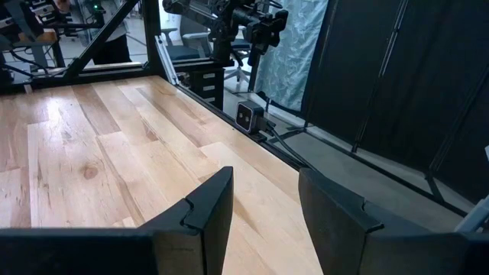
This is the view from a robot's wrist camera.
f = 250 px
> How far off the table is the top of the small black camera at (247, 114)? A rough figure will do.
Around 57 mm.
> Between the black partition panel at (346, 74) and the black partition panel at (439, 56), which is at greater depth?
The black partition panel at (346, 74).
